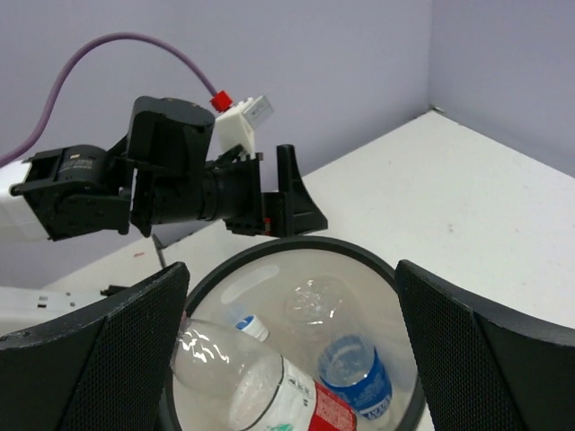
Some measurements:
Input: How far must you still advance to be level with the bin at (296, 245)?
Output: 0.104m
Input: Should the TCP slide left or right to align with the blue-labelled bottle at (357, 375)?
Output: Right
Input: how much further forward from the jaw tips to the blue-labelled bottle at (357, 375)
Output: 0.016m
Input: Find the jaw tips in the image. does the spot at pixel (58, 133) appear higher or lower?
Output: Higher
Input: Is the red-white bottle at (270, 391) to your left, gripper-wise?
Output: Yes
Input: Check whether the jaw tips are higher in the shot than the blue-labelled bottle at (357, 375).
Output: Yes
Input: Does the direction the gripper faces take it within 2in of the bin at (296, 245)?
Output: No
